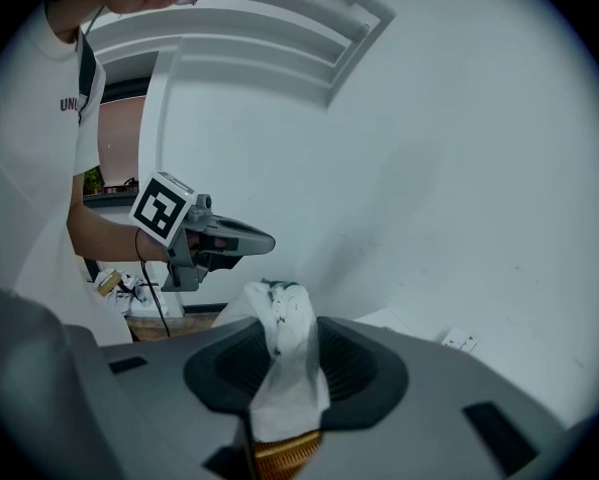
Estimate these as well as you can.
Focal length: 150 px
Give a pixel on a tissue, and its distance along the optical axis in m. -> (282, 366), 0.09 m
